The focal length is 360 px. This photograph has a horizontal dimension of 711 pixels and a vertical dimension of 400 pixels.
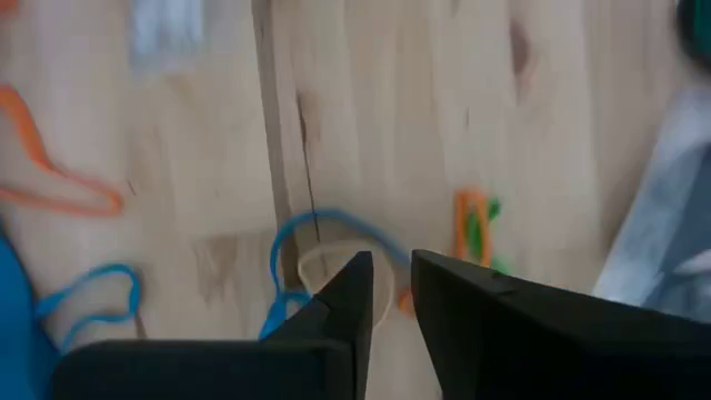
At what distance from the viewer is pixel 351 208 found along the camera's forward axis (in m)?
0.180

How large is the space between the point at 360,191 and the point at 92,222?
0.124m

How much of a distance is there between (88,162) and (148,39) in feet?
0.205

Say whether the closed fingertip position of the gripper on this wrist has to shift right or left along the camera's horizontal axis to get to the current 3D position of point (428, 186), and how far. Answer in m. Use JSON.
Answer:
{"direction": "right", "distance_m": 0.026}

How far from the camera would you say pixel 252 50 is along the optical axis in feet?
0.561

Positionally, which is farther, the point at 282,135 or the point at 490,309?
the point at 282,135

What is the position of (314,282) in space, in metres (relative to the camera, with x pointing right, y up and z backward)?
(-0.021, -0.040, -0.176)

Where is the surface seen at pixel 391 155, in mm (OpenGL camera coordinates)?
(17, 24, -182)

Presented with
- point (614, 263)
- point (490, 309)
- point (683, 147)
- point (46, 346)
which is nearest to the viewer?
point (490, 309)

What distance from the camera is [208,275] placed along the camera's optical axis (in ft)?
0.560

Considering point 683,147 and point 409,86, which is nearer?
point 409,86

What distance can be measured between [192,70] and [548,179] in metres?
0.190

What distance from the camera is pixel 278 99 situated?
173 millimetres

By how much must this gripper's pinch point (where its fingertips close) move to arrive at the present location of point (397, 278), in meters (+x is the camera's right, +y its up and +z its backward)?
(0.009, -0.021, -0.075)

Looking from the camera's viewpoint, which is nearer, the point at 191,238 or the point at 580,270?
the point at 191,238

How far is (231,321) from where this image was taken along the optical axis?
17.3cm

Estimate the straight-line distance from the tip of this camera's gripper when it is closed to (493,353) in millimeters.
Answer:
53

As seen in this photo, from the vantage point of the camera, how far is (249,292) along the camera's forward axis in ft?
0.569

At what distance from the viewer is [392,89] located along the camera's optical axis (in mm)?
181

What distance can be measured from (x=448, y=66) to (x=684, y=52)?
0.145m

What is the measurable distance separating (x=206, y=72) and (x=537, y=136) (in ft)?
0.565

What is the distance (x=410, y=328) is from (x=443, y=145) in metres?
0.096

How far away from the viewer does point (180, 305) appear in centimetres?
16.9

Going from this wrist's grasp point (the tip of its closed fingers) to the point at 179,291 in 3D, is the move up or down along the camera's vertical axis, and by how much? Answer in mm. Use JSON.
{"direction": "down", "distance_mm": 24}

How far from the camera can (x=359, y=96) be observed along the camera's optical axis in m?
0.179

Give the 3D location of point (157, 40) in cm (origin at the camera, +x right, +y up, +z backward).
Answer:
(-9.3, 7.4, -16.4)

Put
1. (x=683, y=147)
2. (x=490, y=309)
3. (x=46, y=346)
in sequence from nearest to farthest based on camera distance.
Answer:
1. (x=490, y=309)
2. (x=46, y=346)
3. (x=683, y=147)
